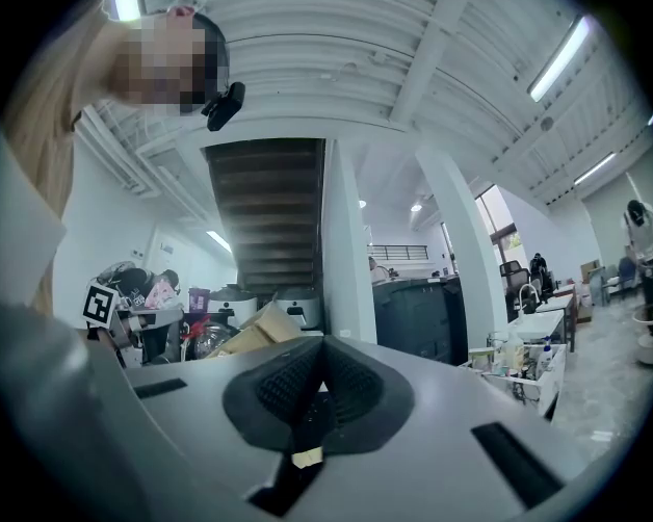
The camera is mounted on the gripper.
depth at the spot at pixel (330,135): 126.8 centimeters.
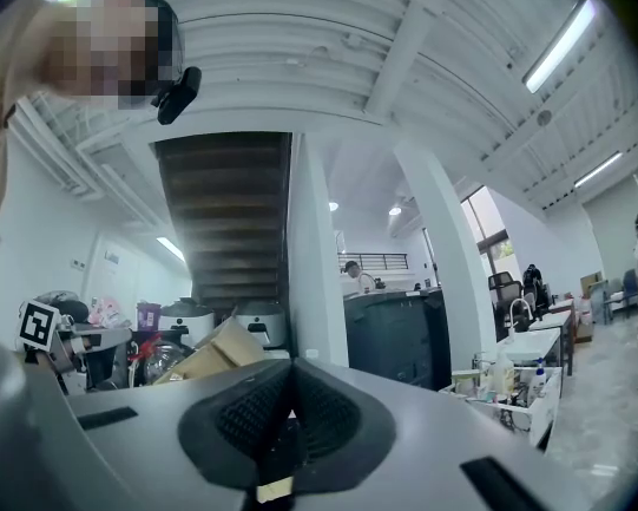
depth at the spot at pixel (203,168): 154.8 centimeters.
